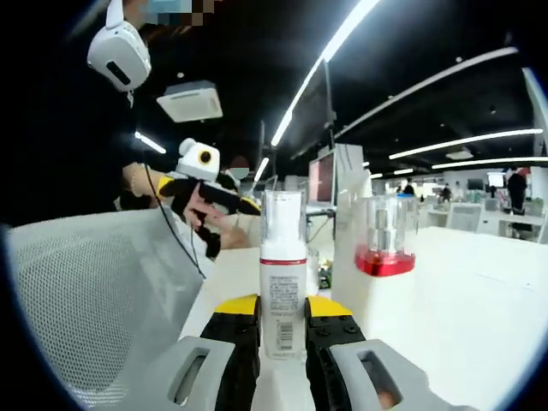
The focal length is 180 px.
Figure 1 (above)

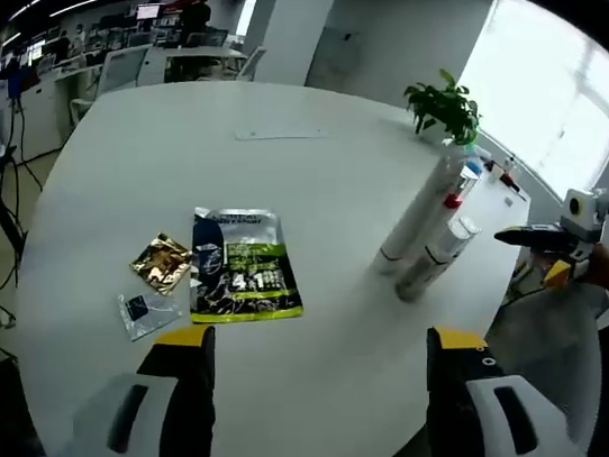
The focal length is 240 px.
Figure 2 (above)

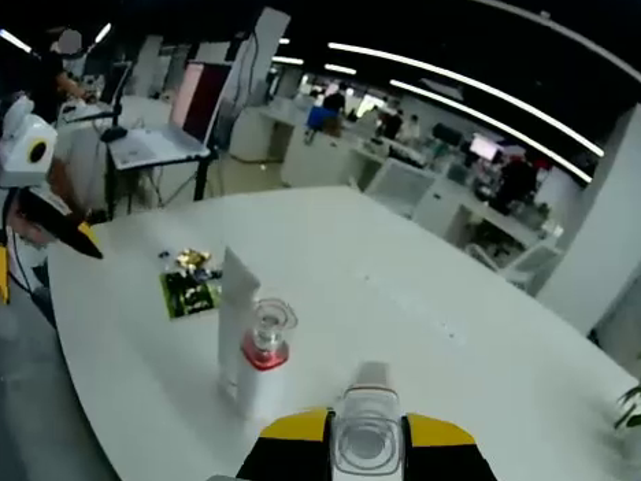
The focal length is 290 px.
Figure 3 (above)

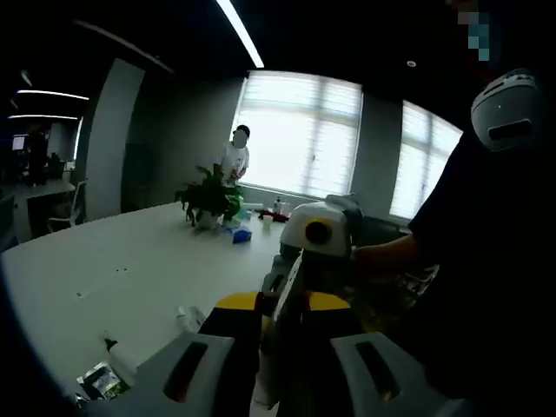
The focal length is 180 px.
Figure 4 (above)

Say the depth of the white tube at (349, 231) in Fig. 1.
About 14.2 cm.
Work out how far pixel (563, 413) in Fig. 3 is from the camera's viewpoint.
Its depth is about 37.1 cm.
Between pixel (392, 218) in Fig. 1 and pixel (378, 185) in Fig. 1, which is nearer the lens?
Pixel (392, 218) in Fig. 1 is closest.
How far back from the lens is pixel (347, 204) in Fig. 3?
I'd estimate 107.2 cm.
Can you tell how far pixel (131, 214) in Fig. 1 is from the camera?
Approximately 22.7 cm.
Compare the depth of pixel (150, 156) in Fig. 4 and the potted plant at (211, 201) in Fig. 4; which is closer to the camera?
Closer: the potted plant at (211, 201) in Fig. 4
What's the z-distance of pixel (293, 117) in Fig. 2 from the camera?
About 65.2 cm.
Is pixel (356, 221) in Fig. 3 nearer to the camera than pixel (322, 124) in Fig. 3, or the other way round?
That would be pixel (356, 221) in Fig. 3.
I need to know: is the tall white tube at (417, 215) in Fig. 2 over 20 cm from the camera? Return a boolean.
True
